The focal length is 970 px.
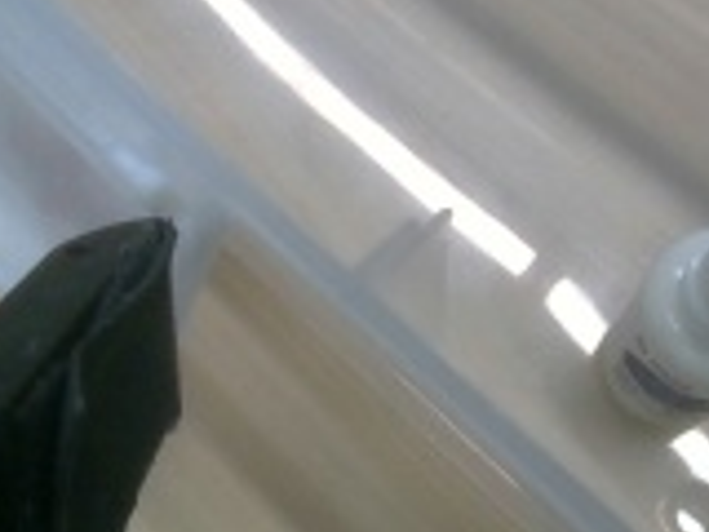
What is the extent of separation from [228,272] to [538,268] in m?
0.07

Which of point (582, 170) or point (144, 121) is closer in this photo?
point (144, 121)

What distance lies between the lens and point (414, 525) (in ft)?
0.71

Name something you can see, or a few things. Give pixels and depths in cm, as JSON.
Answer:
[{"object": "small white dropper bottle", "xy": [706, 325], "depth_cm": 16.0}]

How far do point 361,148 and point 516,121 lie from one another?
1.58 inches

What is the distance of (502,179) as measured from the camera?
23.9 cm

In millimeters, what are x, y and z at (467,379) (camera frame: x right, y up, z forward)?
(27, -26, 224)

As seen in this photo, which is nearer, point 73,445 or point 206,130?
point 73,445

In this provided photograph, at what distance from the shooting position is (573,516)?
0.701ft

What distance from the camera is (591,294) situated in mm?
229

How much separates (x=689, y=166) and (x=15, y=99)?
0.16 metres

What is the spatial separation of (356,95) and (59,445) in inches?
7.30

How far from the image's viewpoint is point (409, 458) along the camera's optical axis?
22.0 cm

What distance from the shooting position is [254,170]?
245 millimetres

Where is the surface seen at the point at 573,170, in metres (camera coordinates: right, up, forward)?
(0.055, 0.024, 0.238)

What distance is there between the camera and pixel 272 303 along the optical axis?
234mm

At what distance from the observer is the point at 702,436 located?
8.53 inches

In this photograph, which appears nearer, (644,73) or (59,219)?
(59,219)
